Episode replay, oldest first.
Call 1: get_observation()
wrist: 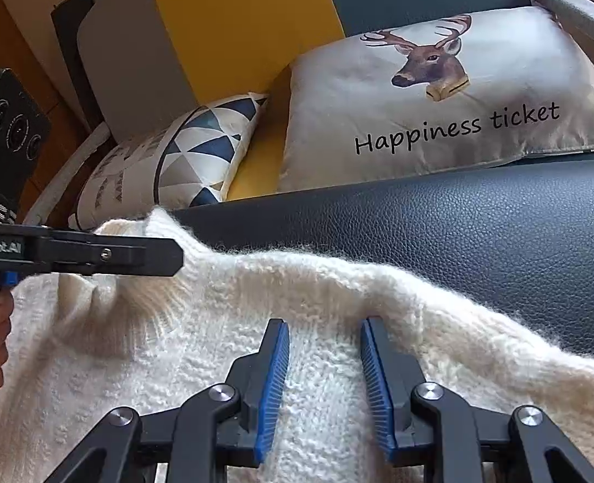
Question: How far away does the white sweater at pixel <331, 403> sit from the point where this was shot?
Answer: 4.2 inches

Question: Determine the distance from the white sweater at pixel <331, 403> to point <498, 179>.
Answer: 5.2 inches

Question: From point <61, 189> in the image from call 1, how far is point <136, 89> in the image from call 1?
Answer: 13.1 inches

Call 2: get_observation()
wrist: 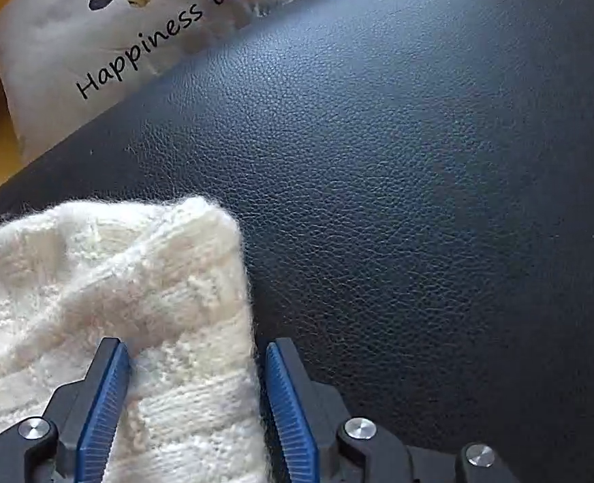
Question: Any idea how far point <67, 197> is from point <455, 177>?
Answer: 6.8 inches

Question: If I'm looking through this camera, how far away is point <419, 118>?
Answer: 5.7 inches

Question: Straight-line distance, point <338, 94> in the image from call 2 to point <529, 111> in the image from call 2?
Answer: 3.0 inches

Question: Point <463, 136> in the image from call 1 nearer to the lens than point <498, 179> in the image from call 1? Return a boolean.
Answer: false

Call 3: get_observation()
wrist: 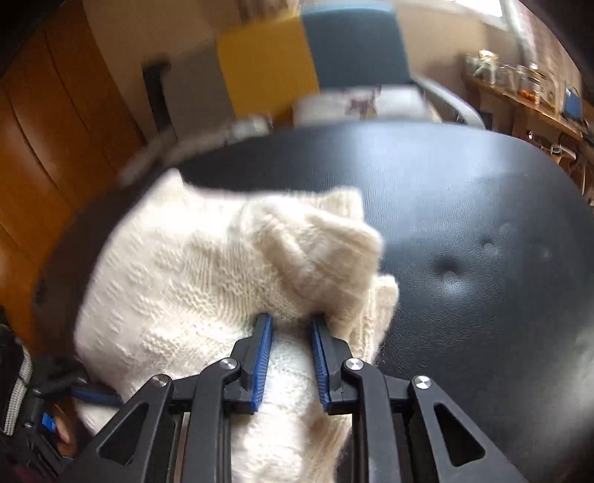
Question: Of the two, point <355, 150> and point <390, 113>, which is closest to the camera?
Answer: point <355, 150>

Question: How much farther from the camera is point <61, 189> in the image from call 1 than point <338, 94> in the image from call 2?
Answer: 23.3 inches

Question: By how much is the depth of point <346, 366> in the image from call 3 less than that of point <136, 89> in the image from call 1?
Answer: 27.1 inches

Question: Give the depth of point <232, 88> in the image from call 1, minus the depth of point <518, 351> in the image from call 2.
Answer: 23.0 inches

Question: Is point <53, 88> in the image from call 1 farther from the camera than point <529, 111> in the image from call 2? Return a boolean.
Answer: true

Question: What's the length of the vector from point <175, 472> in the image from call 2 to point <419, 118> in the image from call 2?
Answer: 5.6 inches

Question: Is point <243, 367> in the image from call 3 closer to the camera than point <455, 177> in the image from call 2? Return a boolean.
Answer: true

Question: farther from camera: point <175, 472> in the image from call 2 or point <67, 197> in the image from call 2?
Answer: point <67, 197> in the image from call 2

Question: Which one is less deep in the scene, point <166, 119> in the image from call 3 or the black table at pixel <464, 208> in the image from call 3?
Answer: the black table at pixel <464, 208> in the image from call 3

